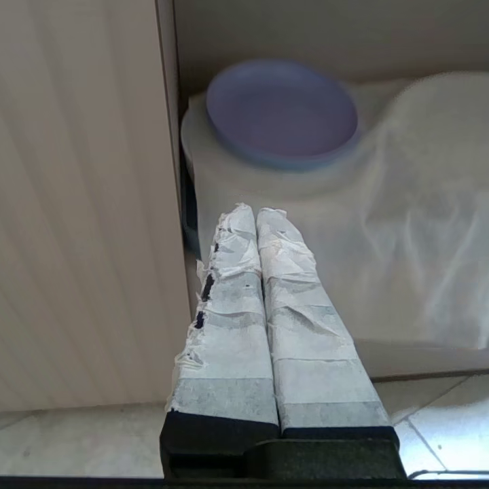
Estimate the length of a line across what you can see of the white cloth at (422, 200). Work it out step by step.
Physical span ≈ 36.5 cm
Opposite edges: (411, 84), (436, 343)
Span in the image = √((436 − 411)² + (343 − 84)²) = 260 px
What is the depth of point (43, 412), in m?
0.798
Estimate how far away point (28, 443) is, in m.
0.764
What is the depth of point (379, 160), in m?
0.543
